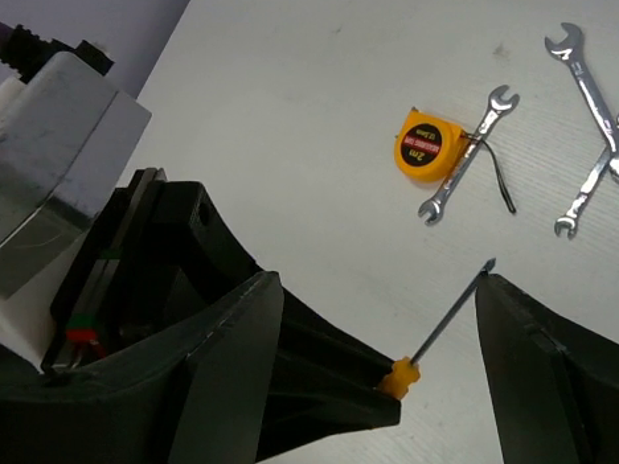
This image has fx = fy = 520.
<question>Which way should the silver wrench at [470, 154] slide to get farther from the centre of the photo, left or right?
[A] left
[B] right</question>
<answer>[B]</answer>
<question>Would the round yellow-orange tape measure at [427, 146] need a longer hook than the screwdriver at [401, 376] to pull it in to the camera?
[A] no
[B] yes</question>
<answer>[B]</answer>
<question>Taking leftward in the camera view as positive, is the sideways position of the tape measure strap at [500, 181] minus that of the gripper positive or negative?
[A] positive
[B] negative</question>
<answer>[B]</answer>
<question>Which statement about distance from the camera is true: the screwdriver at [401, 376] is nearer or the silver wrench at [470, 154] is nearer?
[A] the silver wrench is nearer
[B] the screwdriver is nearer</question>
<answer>[B]</answer>
